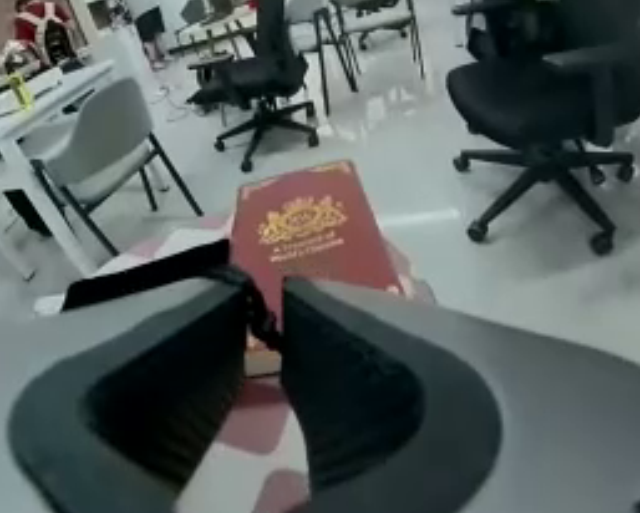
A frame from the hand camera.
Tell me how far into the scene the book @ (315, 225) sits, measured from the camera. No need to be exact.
Roughly 45 cm

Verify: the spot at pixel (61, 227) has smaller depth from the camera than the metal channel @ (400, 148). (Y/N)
Not in this picture

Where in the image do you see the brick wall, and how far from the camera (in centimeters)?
Can't see any brick wall

